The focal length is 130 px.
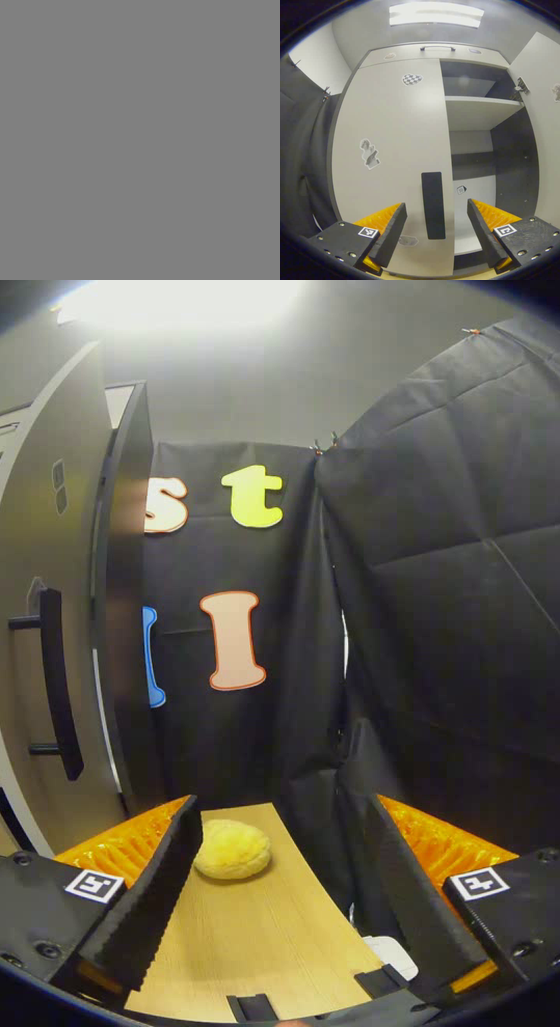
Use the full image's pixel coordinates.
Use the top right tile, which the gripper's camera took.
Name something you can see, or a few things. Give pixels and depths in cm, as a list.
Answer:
- black vertical handle [433, 205]: 15.7 cm
- metal handle [437, 48]: 31.9 cm

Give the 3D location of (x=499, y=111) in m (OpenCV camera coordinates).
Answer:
(0.242, -0.103, 0.319)

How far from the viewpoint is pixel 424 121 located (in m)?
0.232

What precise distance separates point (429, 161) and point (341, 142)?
20.1cm

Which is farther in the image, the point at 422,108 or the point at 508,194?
the point at 508,194

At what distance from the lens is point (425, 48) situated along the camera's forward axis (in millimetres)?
322

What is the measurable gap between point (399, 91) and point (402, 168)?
18.8cm

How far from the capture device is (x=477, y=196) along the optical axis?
43.6cm

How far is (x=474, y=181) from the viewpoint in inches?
17.86

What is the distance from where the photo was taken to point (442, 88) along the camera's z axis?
25.3 centimetres

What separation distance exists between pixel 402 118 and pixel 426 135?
0.061 meters

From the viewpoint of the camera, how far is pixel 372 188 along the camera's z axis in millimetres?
207

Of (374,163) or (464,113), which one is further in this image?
(464,113)

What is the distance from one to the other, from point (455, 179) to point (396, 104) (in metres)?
0.395

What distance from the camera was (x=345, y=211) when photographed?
0.198m

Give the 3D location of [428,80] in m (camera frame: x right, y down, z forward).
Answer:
(0.017, -0.160, 0.264)

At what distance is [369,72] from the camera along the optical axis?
30.3cm

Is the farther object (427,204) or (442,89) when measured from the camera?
(442,89)
